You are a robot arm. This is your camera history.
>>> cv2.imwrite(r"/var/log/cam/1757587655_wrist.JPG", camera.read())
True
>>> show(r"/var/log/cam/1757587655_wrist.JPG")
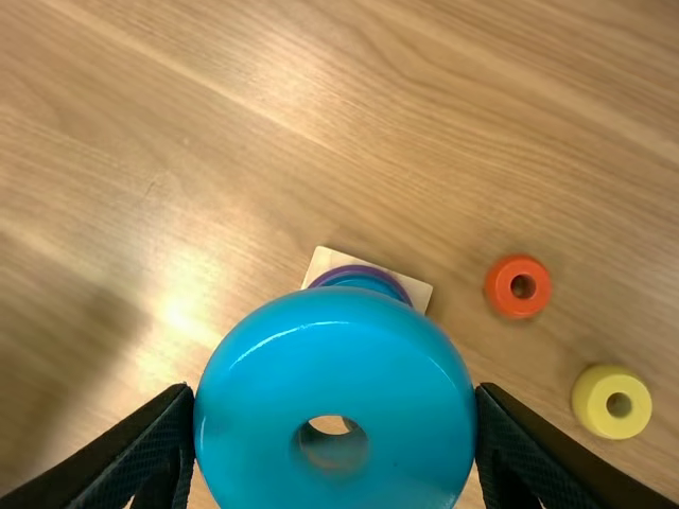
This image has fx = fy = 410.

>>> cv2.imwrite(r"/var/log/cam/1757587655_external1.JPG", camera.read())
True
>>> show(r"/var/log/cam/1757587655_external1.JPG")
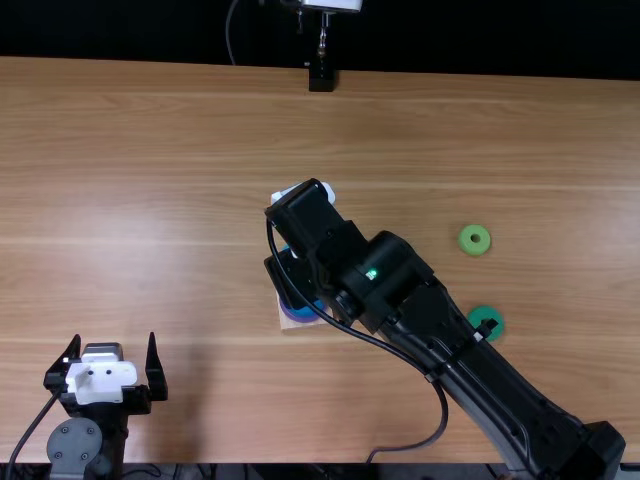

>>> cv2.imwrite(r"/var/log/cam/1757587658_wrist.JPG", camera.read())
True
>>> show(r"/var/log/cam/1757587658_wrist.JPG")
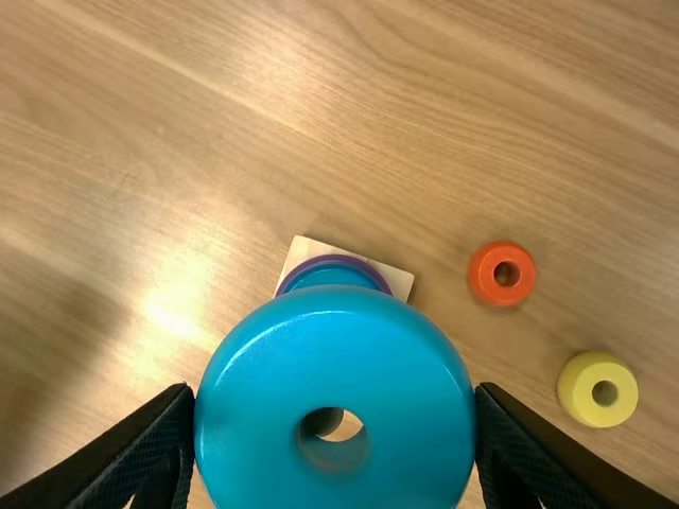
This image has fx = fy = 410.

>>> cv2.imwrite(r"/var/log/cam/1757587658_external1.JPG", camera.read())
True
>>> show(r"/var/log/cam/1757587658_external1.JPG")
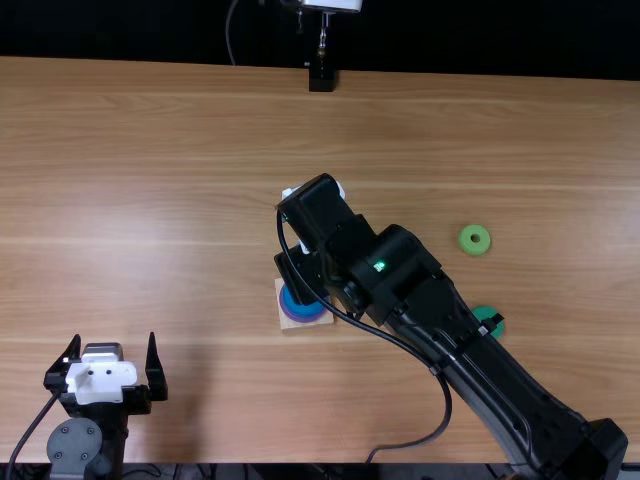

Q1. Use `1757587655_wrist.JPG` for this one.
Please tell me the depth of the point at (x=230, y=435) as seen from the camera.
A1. 83 millimeters

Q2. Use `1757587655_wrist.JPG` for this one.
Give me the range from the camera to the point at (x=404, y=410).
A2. 82 millimeters

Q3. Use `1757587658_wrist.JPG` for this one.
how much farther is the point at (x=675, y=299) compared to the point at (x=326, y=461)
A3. 193 millimeters

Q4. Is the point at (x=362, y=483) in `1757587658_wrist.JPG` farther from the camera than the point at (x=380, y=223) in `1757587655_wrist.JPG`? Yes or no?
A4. no

